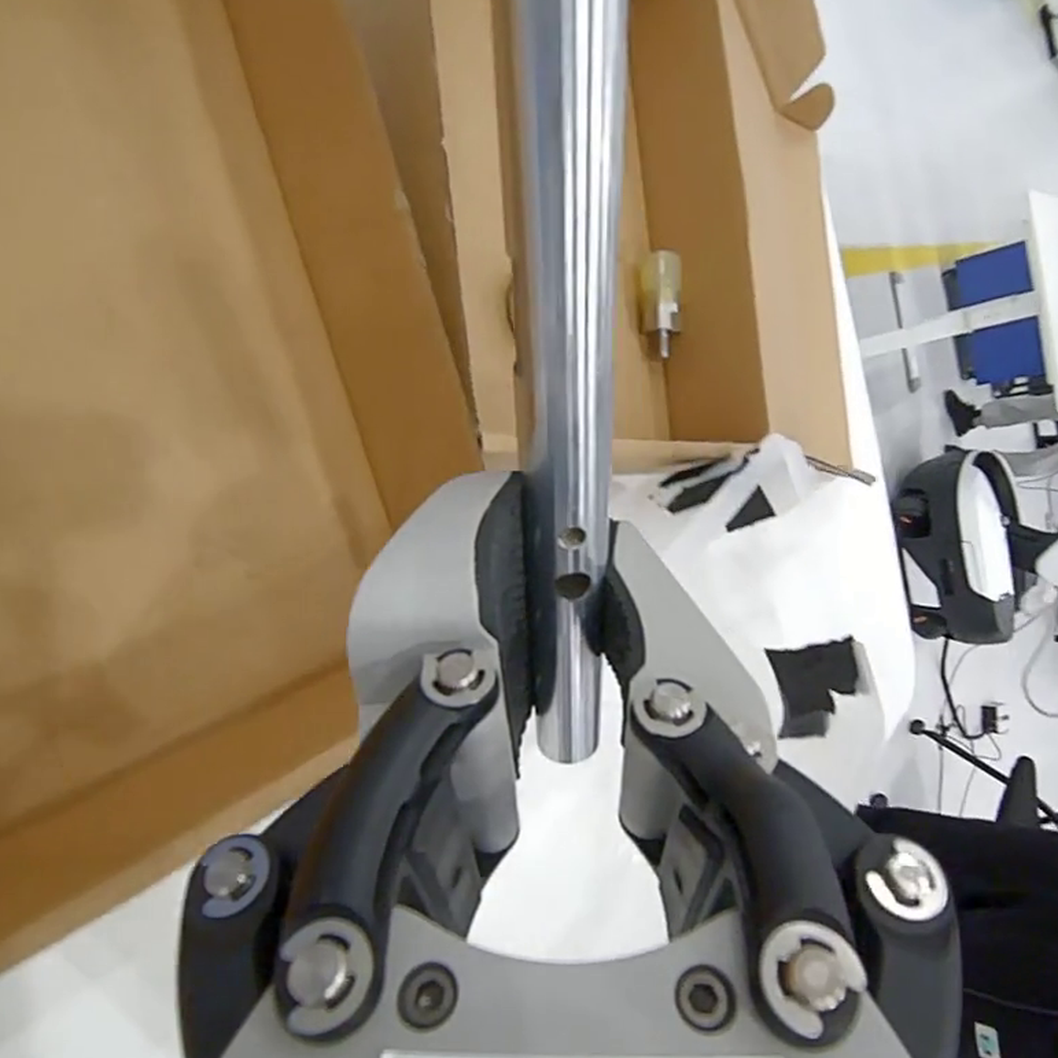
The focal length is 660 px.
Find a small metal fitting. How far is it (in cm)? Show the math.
Position in the image: (659, 303)
Endpoints: (659, 250), (659, 360)
Size in pixels = 360 − 250 = 110 px
Real size ≈ 6.4 cm
Depth = focal length × real size / size in pixels = 660 × 6.4 / 110 = 38.4 cm
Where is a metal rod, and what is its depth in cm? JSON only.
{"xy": [557, 144], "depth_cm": 8.5}
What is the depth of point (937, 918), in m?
0.067
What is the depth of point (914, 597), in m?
2.681
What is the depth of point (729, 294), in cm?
38.5
